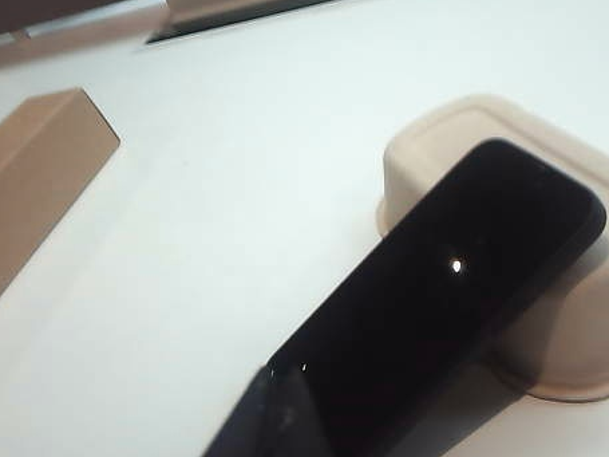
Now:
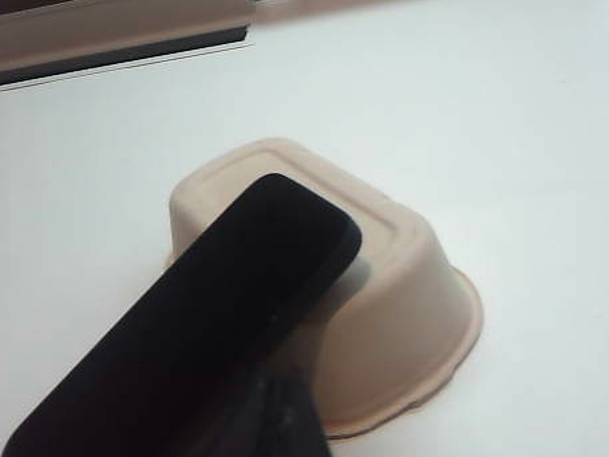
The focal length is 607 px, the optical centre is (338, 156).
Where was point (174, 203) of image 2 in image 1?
[389, 159]
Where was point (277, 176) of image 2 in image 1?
[503, 143]
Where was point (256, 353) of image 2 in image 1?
[500, 321]
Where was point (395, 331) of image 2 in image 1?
out of view
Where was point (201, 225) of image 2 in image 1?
[421, 187]
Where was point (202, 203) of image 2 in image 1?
[419, 161]
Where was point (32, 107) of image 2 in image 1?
[232, 54]
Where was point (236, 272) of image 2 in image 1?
[471, 240]
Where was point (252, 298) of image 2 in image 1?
[491, 267]
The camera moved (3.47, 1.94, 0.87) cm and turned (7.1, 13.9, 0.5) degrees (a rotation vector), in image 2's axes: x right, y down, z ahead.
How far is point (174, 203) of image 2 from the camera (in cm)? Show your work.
Match in image 1: (389, 159)
Lens distortion: small
Corrected for the turn = (389, 159) rotated by (-7.1, -13.9, -0.5) degrees = (241, 236)
Disparity in x = 241 - 174 = 67 px
Pixels from centre = 241 - 338 = -97 px
Depth = (focal length × move right - pixels from centre × move ahead) / disparity = (607 × 3.47 - (-97) × 0.87) / 67 = (2106.29 - (-84.39)) / 67 = 2190.68 / 67 = 32.7 cm
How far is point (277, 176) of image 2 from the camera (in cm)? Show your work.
Match in image 1: (503, 143)
Lens distortion: small
Corrected for the turn = (503, 143) rotated by (-7.1, -13.9, -0.5) degrees = (352, 217)
Disparity in x = 352 - 277 = 75 px
Pixels from centre = 352 - 338 = 14 px
Depth = (focal length × move right - pixels from centre × move ahead) / disparity = (607 × 3.47 - 14 × 0.87) / 75 = (2106.29 - 12.18) / 75 = 2094.11 / 75 = 27.9 cm
